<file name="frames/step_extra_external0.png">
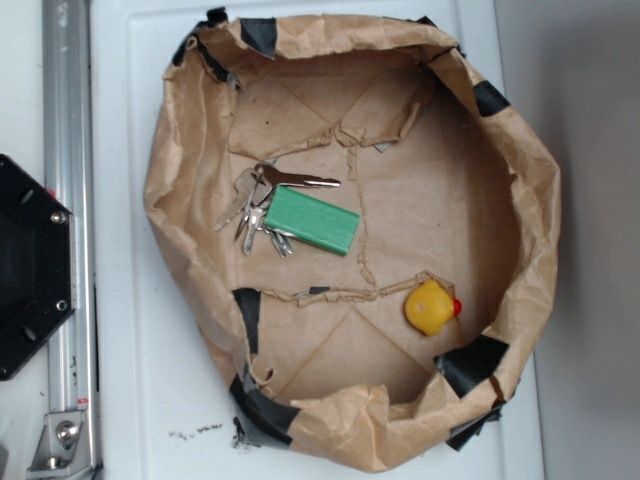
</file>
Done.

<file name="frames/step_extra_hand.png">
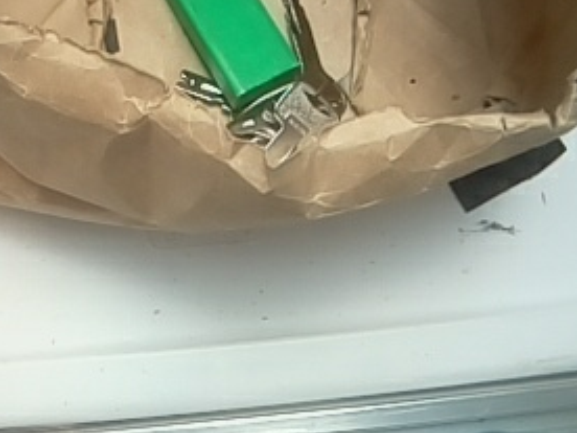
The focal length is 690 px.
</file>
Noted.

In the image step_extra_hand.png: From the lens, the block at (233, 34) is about 27.2 centimetres away.
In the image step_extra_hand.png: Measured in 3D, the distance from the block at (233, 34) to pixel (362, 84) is 5.9 centimetres.
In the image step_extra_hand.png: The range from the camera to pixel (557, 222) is 31.6 centimetres.
